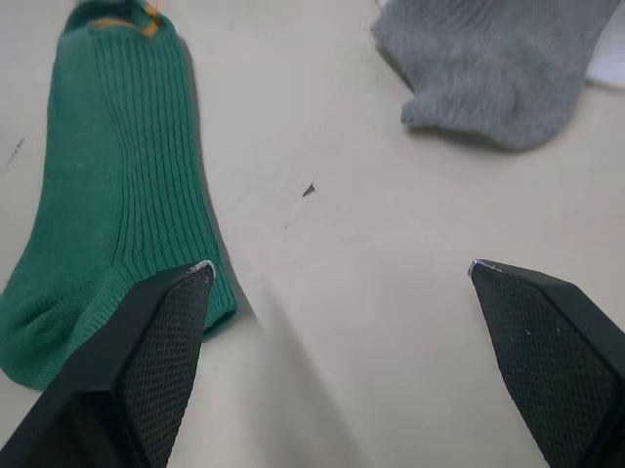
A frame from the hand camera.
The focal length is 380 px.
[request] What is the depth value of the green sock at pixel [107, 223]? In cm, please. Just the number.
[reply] 16.0
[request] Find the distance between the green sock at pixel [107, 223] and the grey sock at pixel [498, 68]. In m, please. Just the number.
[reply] 0.177
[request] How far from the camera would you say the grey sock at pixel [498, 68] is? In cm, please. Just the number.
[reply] 16.0
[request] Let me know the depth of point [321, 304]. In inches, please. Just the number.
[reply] 5.6
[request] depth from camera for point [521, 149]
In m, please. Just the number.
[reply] 0.158
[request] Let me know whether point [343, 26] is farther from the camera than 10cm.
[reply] yes
